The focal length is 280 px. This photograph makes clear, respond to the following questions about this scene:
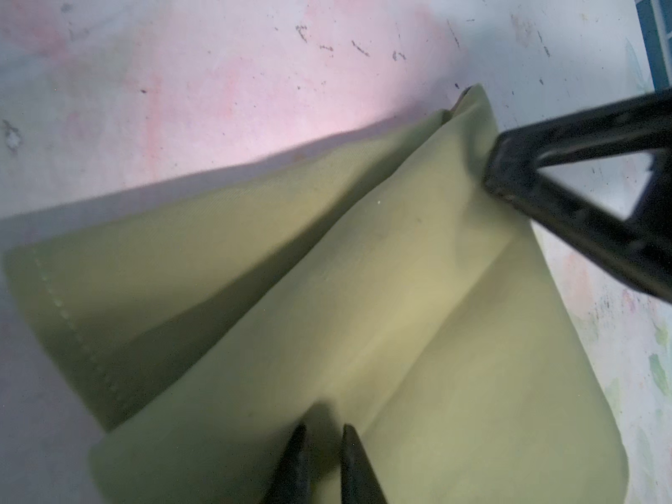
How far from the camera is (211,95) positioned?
0.330ft

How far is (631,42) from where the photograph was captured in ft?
1.20

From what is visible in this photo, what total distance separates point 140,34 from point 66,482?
0.404ft

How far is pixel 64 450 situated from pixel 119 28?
11.5 cm

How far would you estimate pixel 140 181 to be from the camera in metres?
0.09

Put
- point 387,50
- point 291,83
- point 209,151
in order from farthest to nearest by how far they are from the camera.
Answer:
point 387,50 > point 291,83 > point 209,151

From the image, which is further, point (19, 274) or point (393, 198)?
point (393, 198)

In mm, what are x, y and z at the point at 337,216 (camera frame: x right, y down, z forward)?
(0, -12, 109)

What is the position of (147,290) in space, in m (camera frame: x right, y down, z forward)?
(-0.052, 0.010, 0.075)

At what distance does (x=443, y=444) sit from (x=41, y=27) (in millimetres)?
183

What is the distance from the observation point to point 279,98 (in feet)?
0.37

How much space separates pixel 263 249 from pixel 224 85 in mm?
58

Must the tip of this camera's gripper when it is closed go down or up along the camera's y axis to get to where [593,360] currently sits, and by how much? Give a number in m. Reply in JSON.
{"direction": "down", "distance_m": 0.023}

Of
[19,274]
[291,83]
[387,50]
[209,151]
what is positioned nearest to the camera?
[19,274]

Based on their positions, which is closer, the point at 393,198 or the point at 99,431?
the point at 99,431

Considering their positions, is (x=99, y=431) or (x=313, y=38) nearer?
(x=99, y=431)

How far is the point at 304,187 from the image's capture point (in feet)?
0.34

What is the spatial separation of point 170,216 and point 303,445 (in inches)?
2.92

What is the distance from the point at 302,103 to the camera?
11.9 centimetres

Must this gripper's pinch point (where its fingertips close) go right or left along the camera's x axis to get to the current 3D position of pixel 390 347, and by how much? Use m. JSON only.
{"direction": "right", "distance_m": 0.025}

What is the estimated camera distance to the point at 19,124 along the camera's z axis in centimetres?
7.4

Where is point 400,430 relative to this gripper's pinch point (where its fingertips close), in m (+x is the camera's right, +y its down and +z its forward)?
(0.029, 0.006, 0.014)

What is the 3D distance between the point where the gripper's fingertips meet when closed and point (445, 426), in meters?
0.05

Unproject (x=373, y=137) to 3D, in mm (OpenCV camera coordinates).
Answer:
(17, -48, 134)

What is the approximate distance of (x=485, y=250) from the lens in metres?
0.13

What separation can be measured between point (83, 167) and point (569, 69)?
0.35 meters

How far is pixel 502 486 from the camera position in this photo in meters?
0.12
